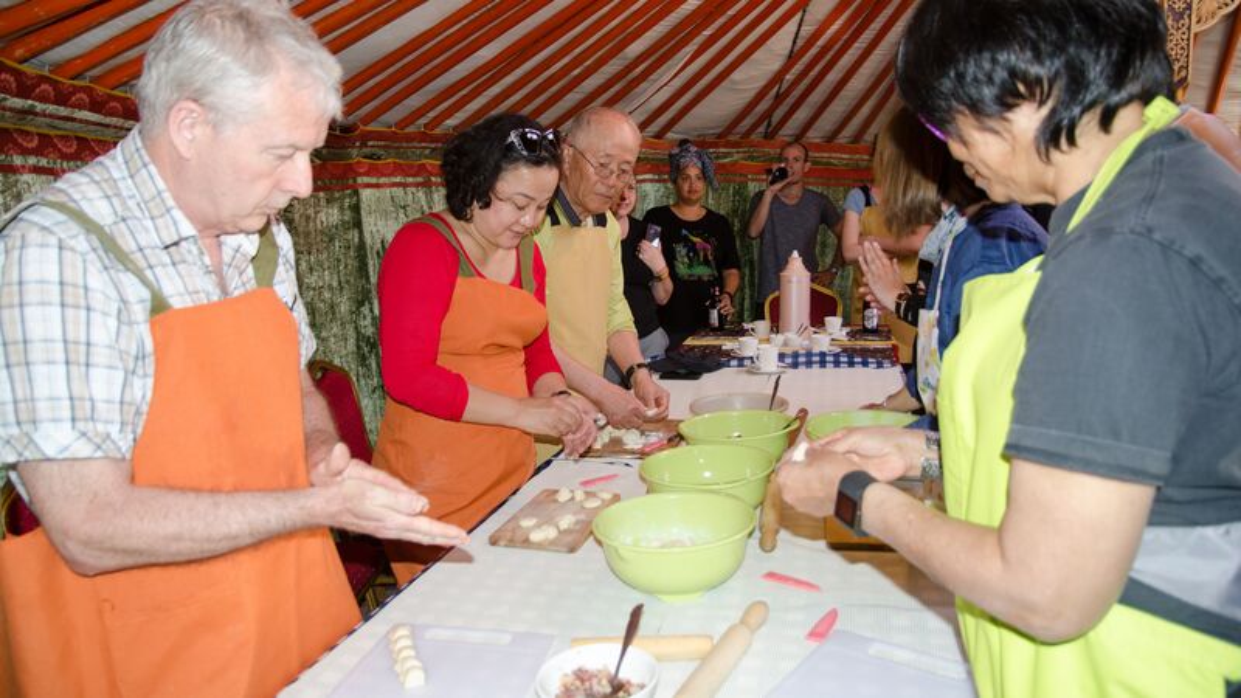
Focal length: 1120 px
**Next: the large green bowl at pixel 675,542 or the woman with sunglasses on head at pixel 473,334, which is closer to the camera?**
The large green bowl.

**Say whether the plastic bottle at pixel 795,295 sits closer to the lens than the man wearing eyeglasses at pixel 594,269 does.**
No.

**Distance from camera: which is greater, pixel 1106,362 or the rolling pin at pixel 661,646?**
The rolling pin at pixel 661,646.

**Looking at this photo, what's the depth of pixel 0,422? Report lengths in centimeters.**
155.8 centimeters.

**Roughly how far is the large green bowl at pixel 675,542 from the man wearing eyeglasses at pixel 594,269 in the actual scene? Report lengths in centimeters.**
133.1 centimeters.

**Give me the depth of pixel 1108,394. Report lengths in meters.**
1.240 meters.

